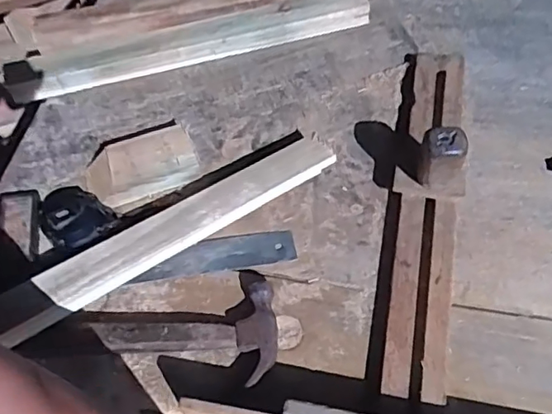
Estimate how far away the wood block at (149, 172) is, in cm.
58.7
